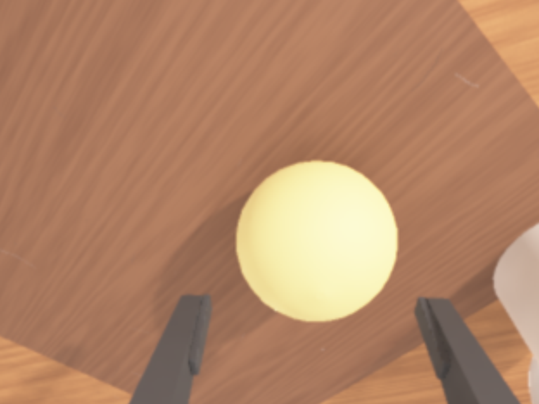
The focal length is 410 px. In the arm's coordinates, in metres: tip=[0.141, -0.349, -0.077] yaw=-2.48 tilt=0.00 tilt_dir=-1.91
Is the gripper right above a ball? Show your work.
Ball: pixel (317, 240)
Where the gripper would land: (310, 270)
Error right in the image ≈ 0.002 m
Error up in the image ≈ 0.009 m
Image right, in the arm's axes = (cos(yaw), sin(yaw)) = (cos(-2.48), sin(-2.48)) = (-0.789, -0.614)
Image up, in the arm's axes = (-sin(yaw), cos(yaw)) = (0.614, -0.789)
Move = error right × image right + error up × image up = 0.002 × (-0.789, -0.614) + 0.009 × (0.614, -0.789) = (0.004, -0.008) m
Goal = tip + move = (0.141, -0.349) + (0.004, -0.008) = (0.145, -0.357) m
Length of the move = √(0.004² + (-0.008)²) = 0.009 m
Lined up (within 0.02 m)? 0.009 < 0.02, so yes
